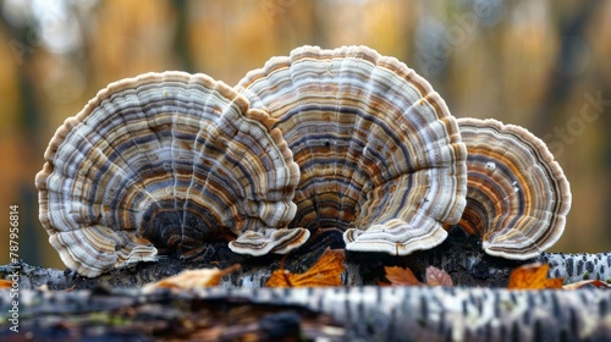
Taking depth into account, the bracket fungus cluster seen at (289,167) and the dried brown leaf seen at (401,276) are 4.2 centimetres apart.
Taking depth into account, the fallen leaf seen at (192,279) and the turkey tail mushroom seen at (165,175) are 5.8 centimetres apart.
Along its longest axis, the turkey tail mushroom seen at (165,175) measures 7.1 centimetres.
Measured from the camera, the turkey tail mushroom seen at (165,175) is 24.0 centimetres away.
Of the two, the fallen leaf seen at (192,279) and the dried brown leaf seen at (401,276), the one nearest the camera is the fallen leaf.
